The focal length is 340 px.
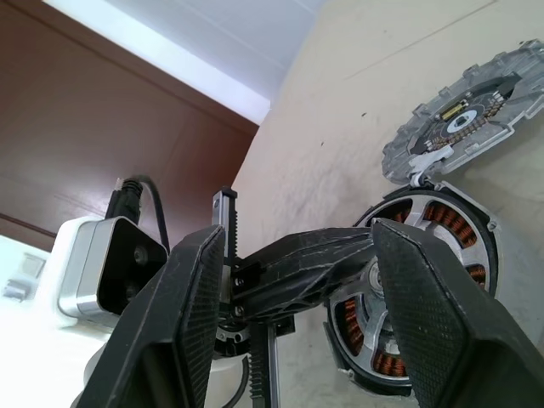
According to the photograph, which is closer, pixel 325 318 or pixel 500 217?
pixel 500 217

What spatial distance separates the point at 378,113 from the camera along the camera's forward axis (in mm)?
263

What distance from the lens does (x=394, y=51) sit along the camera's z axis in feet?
0.919

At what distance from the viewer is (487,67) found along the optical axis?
157 mm

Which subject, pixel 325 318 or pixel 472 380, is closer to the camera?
pixel 472 380

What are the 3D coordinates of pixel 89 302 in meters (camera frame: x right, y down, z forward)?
(-0.059, 0.033, 0.109)

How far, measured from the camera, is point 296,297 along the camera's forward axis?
12.0 centimetres

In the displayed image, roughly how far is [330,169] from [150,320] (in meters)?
0.258

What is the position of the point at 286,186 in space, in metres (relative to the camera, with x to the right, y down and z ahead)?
(0.021, -0.019, 0.394)

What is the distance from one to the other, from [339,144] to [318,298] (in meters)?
0.207

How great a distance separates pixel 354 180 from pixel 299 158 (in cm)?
14.4

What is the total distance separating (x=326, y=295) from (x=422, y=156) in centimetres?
8.8

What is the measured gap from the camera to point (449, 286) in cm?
6.5

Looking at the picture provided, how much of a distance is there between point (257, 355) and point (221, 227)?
2.55 inches

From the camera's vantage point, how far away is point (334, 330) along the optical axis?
138mm

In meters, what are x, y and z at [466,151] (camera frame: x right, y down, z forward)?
(0.083, -0.022, 0.141)

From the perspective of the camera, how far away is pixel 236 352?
140 mm

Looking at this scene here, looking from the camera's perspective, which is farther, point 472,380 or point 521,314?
point 521,314

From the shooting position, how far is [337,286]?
12.6cm

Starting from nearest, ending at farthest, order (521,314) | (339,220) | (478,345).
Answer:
(478,345) → (521,314) → (339,220)

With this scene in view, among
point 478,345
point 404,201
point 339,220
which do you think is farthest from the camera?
point 339,220

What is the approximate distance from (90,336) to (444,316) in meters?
0.120

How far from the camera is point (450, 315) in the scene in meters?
0.061
